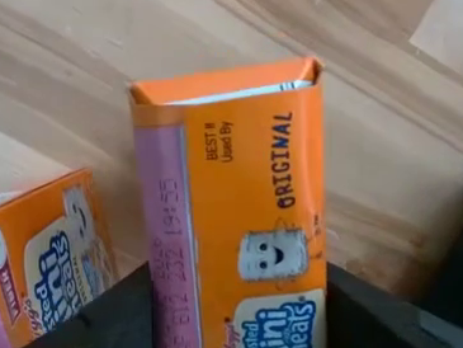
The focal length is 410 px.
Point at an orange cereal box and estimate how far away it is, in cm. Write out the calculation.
Pixel: (239, 230)
Opposite edges: (148, 236), (323, 220)
Size in pixels = √((323 - 148)² + (236 - 220)²) = 176 px
Physical size ≈ 3.6 cm
Depth = focal length · physical size / size in pixels = 410 · 3.6 / 176 = 8.4 cm
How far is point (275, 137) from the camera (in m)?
0.078
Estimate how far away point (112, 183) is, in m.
0.204
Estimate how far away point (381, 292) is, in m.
0.083
